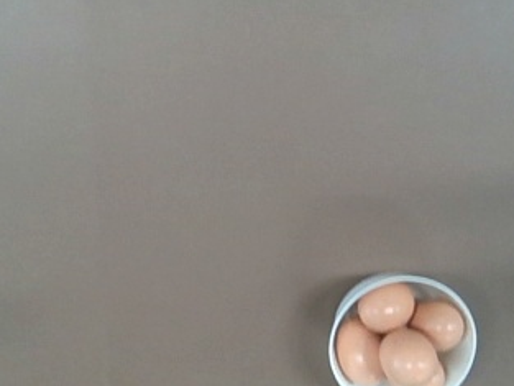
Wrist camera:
Compared with 30 mm, is the egg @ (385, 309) narrower? Reply YES or NO.
NO

Say right or left: which way should the egg move to be centred horizontally in this photo?
left

